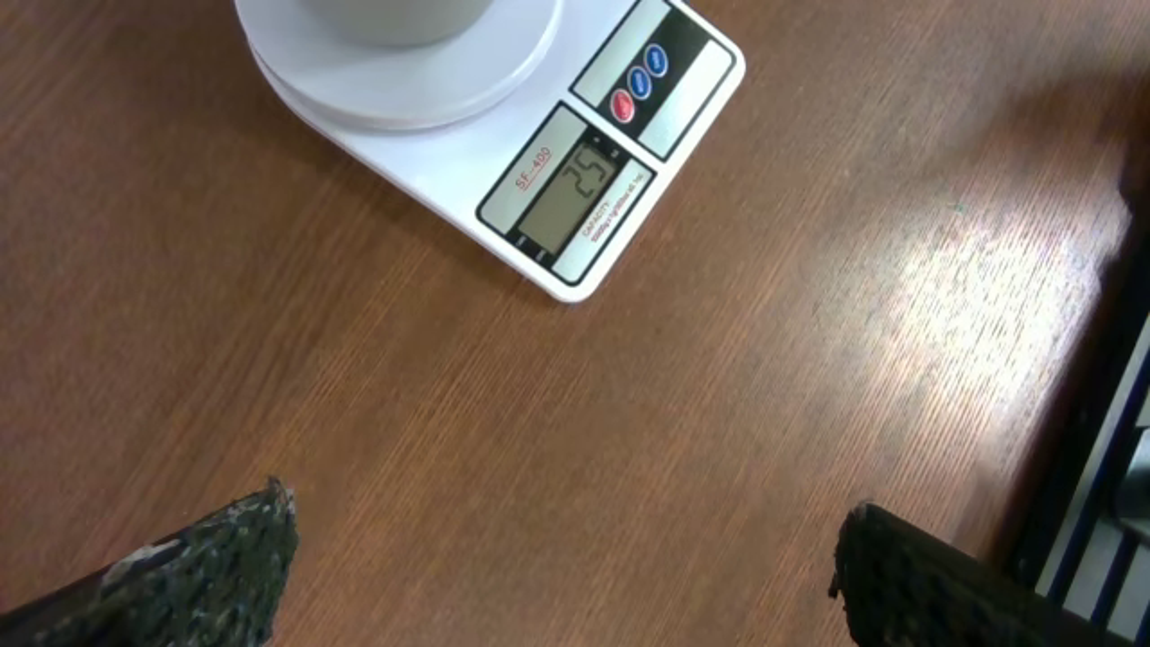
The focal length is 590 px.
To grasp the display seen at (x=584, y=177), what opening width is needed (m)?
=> Approximately 0.020 m.
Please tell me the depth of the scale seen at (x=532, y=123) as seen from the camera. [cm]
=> It's about 26.3 cm away.
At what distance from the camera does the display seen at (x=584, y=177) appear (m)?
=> 0.265 m or so.
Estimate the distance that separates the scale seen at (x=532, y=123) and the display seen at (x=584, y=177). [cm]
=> About 3.4 cm, straight-line.
